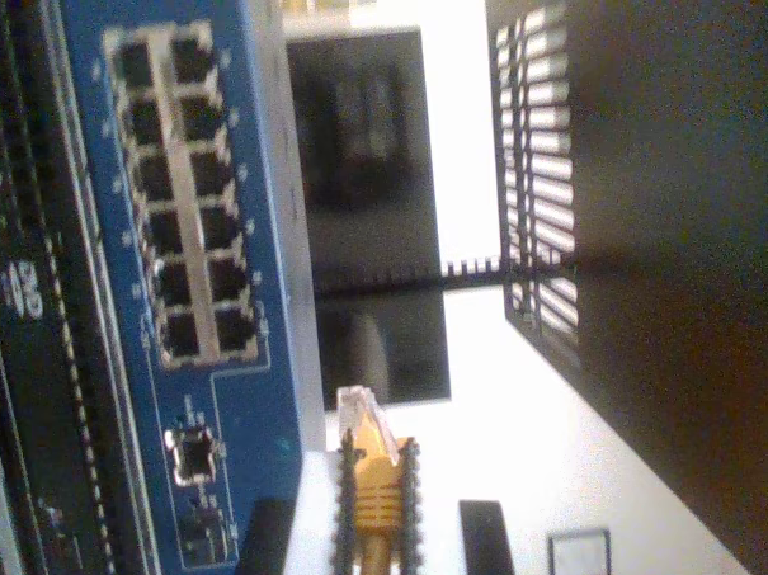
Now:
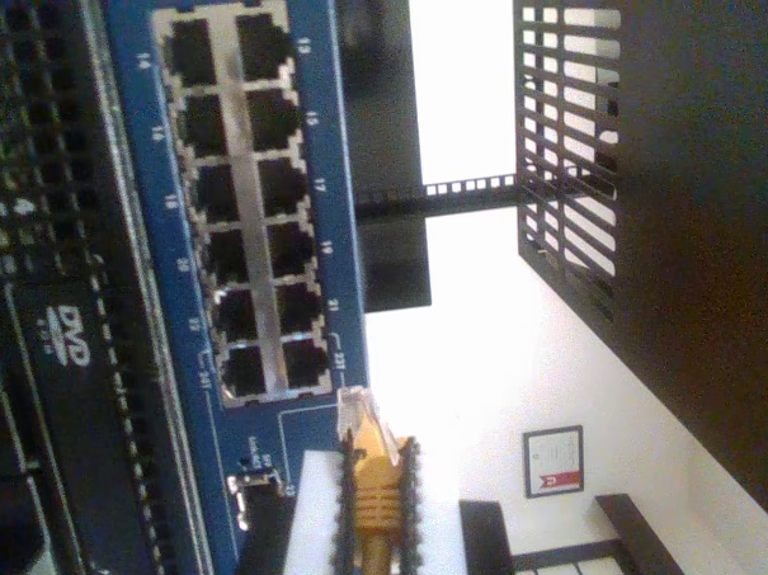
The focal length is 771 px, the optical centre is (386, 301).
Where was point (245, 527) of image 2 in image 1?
[180, 481]
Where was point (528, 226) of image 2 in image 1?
[514, 292]
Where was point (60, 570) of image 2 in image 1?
[12, 507]
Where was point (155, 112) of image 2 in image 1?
[104, 109]
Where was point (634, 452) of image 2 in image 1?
[663, 556]
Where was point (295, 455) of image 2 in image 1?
[225, 415]
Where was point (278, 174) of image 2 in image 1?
[207, 163]
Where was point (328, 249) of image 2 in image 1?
[251, 225]
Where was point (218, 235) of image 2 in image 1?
[157, 214]
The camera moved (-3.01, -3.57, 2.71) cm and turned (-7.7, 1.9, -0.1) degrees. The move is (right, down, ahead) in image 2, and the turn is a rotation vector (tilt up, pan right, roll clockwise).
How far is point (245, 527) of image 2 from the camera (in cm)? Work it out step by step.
In image 1: (180, 481)
Lens distortion: small
With the camera's turn undone = (180, 481) rotated by (7.7, -1.9, 0.1) degrees = (157, 375)
Parallax in y = 375 - 527 = -152 px
Pixels from centre = 375 - 301 = 74 px
Depth = (focal length * move down - pixels from centre * move ahead) / parallax = (771 * (-3.57) - 74 * 2.71) / (-152) = (-2752.47 - 200.54) / (-152) = -2953.01 / (-152) = 19.4 cm
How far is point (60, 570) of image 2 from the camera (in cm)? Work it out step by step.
In image 1: (12, 507)
Lens distortion: small
With the camera's turn undone = (12, 507) rotated by (7.7, -1.9, 0.1) degrees = (-10, 401)
Parallax in y = 401 - 570 = -169 px
Pixels from centre = 401 - 301 = 100 px
Depth = (focal length * move down - pixels from centre * move ahead) / parallax = (771 * (-3.57) - 100 * 2.71) / (-169) = (-2752.47 - 271) / (-169) = -3023.47 / (-169) = 17.9 cm
